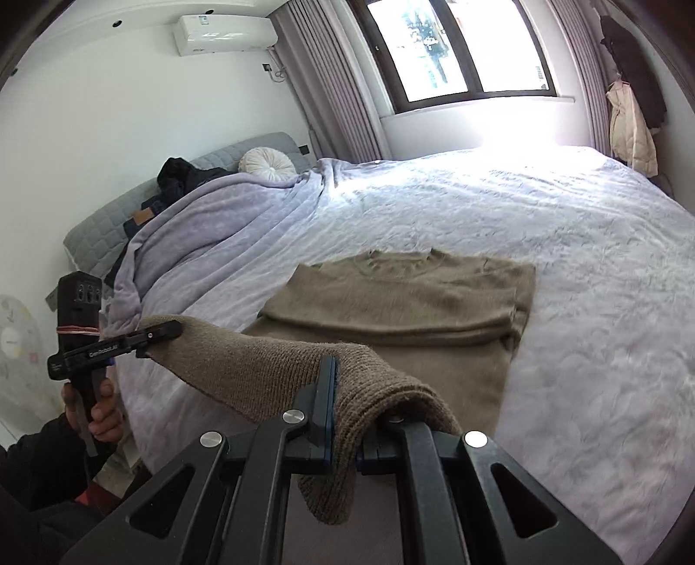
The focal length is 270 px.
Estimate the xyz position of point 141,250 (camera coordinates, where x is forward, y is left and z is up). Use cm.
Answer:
(72.8, 69.2, 15.8)

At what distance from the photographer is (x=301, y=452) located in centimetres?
6.6

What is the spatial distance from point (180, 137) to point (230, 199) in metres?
0.84

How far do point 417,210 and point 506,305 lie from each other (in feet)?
1.45

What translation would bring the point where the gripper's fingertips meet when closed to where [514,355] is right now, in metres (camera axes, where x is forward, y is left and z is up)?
(0.086, -0.168, -0.021)

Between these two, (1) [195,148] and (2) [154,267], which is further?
(1) [195,148]

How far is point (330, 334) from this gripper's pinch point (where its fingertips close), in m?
0.22

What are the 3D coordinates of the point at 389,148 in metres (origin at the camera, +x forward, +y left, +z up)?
(1.852, -0.387, 1.165)

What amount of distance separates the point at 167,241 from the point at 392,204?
2.500 ft

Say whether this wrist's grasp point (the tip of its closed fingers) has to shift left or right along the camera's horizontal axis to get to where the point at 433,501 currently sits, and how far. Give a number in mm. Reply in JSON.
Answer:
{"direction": "right", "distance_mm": 20}

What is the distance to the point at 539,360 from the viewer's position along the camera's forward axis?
196mm

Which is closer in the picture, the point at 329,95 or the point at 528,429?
the point at 528,429

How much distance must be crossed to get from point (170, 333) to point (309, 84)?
7.577ft

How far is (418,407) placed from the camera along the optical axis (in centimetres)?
8.1

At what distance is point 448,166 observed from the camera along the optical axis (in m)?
0.99

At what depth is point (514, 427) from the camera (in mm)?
158

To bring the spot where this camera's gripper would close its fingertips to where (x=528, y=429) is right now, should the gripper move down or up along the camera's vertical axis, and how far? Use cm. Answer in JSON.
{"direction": "down", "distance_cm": 6.7}

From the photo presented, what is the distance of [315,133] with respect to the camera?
2.06 m

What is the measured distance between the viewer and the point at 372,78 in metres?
1.57

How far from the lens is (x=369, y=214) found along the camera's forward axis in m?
0.76

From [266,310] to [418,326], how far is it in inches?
10.71

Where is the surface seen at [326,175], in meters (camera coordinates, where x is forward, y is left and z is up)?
(1.328, 0.078, 0.647)

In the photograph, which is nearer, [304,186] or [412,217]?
[412,217]

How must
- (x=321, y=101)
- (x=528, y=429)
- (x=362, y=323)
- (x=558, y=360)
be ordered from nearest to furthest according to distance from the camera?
(x=528, y=429)
(x=558, y=360)
(x=362, y=323)
(x=321, y=101)

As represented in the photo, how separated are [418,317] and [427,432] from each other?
26.1 centimetres

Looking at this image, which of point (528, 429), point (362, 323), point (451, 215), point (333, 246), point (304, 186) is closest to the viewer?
point (528, 429)

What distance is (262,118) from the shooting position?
1635 mm
